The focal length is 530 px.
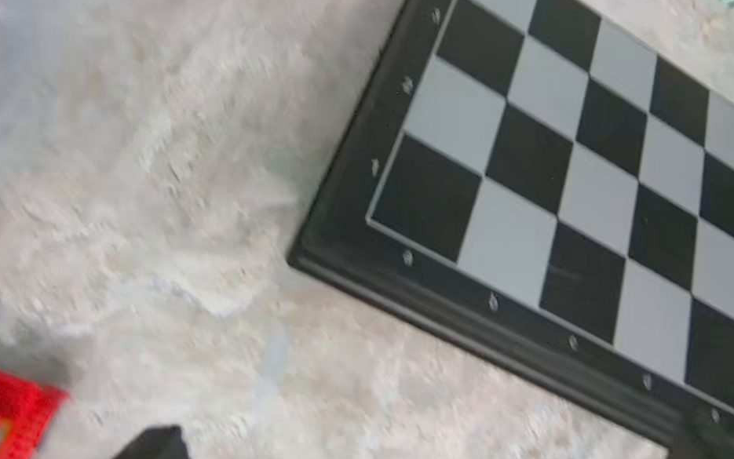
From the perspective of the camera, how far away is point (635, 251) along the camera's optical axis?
0.26 m

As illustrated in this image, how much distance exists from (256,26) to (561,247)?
0.607 ft

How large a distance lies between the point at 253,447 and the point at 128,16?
19.0 cm

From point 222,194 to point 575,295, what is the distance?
167mm

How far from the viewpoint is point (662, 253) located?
26.0cm

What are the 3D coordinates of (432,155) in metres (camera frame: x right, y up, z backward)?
(0.030, 0.032, -0.234)

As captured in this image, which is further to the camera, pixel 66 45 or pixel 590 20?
pixel 590 20

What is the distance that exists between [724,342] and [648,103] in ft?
0.41

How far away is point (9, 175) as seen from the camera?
0.746 ft

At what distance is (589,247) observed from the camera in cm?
24.8

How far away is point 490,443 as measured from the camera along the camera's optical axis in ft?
0.85

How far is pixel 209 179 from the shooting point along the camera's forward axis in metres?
0.25

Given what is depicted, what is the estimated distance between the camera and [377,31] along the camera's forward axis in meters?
0.29

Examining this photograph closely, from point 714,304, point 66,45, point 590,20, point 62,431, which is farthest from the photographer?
point 590,20

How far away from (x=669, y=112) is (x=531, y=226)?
12.5cm

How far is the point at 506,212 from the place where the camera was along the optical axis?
23.9 centimetres

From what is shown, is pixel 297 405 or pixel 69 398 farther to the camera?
pixel 297 405

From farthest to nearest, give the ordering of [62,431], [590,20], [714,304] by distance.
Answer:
1. [590,20]
2. [714,304]
3. [62,431]

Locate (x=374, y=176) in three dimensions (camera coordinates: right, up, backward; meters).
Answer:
(0.004, 0.022, -0.223)

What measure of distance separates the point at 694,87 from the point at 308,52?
0.770 feet

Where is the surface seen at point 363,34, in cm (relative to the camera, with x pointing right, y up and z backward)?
(-0.1, 10.3, -28.7)

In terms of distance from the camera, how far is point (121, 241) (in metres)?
0.24
